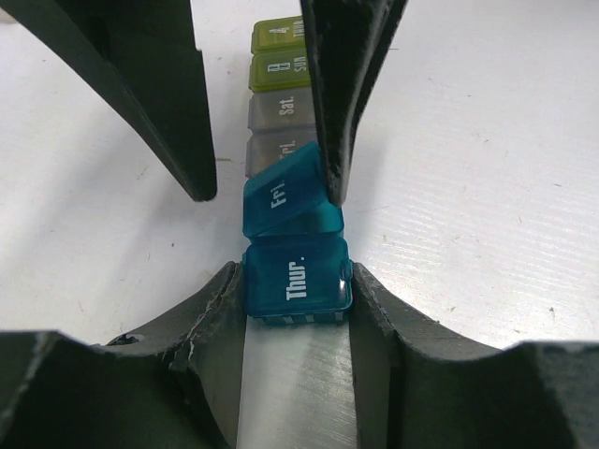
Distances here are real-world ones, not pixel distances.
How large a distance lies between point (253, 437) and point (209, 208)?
0.101 m

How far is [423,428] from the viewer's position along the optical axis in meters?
0.065

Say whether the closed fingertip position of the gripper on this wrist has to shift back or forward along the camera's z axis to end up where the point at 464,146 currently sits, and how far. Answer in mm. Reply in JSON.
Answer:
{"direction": "forward", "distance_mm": 30}

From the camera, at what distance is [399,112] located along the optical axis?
194mm

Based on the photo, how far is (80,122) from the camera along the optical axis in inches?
8.62

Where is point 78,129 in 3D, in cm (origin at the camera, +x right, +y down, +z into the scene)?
(-13.2, -5.9, 21.6)

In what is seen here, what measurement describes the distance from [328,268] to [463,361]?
0.288ft

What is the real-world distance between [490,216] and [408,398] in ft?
0.386

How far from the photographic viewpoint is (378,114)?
195 millimetres

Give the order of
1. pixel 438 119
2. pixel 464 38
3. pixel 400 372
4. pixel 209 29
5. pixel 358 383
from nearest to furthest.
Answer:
pixel 400 372
pixel 358 383
pixel 438 119
pixel 464 38
pixel 209 29

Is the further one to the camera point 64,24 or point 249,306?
point 249,306

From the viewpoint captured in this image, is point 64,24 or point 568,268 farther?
point 568,268

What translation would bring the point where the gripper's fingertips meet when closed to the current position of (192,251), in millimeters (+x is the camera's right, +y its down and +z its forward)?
(-49, -8, 18)

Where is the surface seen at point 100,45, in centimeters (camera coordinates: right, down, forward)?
(-5.1, -4.7, 9.2)

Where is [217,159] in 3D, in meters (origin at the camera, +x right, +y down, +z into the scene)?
(-0.043, -0.036, 0.192)

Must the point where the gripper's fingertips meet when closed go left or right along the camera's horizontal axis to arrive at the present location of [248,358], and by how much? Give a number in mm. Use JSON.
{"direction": "left", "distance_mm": 20}

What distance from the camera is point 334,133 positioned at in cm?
10.5

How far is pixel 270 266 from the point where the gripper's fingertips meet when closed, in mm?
19

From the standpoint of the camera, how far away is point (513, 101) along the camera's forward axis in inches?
7.46

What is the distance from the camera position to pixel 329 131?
10.4 centimetres

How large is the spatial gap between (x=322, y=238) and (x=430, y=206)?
0.192 feet

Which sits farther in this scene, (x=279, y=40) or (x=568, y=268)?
(x=279, y=40)

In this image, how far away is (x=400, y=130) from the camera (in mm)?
188

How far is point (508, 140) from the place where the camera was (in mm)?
178

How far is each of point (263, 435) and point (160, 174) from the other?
13.4 centimetres

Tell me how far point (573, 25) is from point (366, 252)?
0.191 metres

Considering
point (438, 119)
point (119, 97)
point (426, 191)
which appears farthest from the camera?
point (438, 119)
